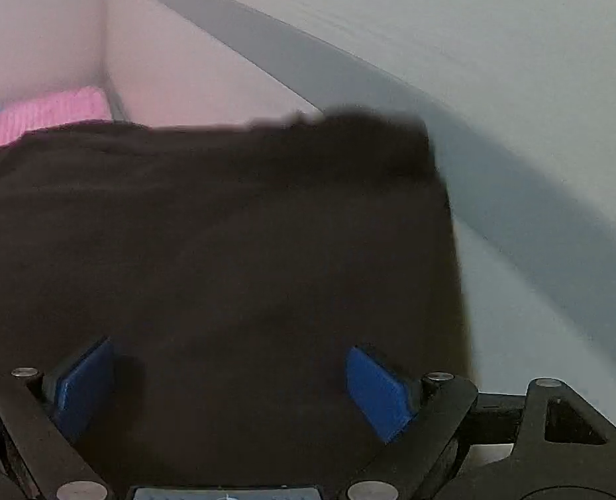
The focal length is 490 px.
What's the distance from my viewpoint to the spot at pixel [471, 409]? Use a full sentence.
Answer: In this image, the depth of the spot at pixel [471, 409] is roughly 0.091 metres.
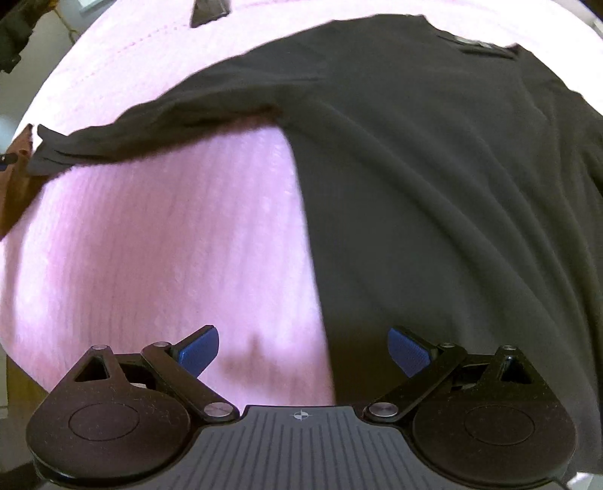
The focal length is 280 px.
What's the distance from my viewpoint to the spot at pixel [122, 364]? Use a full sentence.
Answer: In this image, the depth of the spot at pixel [122, 364] is roughly 0.075 metres.
